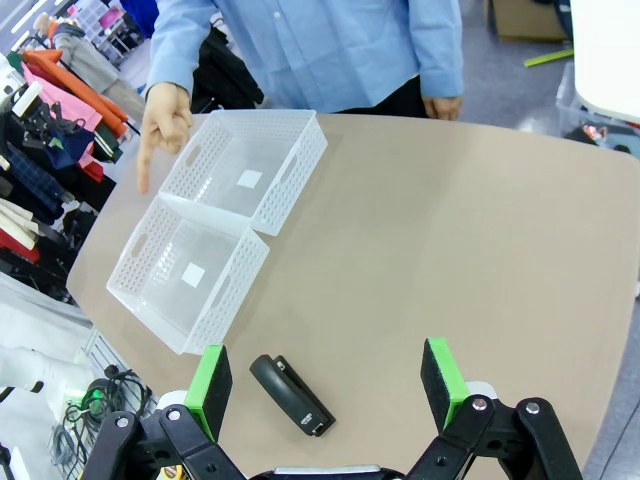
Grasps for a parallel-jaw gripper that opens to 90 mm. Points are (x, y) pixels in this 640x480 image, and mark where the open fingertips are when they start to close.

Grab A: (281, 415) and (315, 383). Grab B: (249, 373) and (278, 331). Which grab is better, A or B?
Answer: A

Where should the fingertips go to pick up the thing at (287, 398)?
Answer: [[278, 415], [305, 371]]

